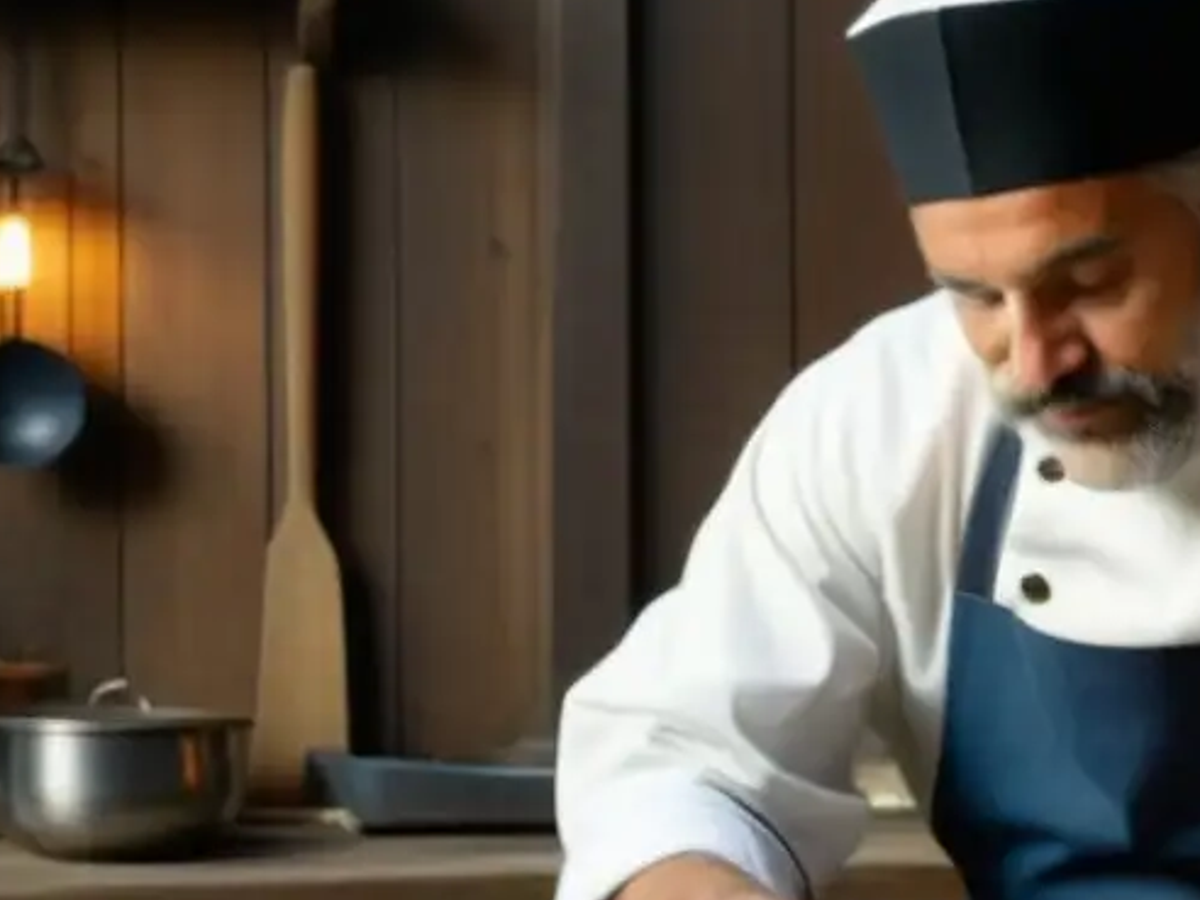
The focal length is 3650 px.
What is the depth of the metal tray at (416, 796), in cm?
442.6
